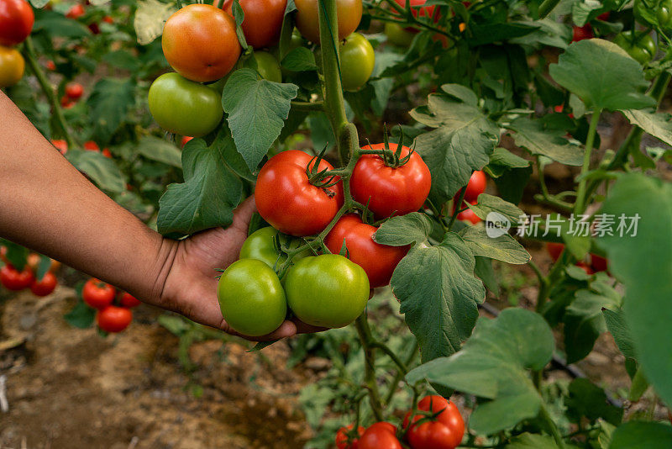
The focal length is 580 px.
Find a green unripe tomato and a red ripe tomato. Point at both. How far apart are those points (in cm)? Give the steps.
Green unripe tomato: pixel (327, 290), depth ≈ 47.4 cm
Red ripe tomato: pixel (296, 195), depth ≈ 50.2 cm
Difference across the image ≈ 8.3 cm
Depth difference = 50.2 - 47.4 = 2.8 cm
Distance = √(difference across the image² + depth difference²) = √(8.3² + 2.8²) = 8.8 cm
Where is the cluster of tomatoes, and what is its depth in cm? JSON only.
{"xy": [312, 216], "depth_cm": 51.0}
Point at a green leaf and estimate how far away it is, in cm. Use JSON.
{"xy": [497, 369], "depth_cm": 36.4}
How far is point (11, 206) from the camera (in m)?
0.584
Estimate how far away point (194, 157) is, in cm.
55.1
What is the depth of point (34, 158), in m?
0.599
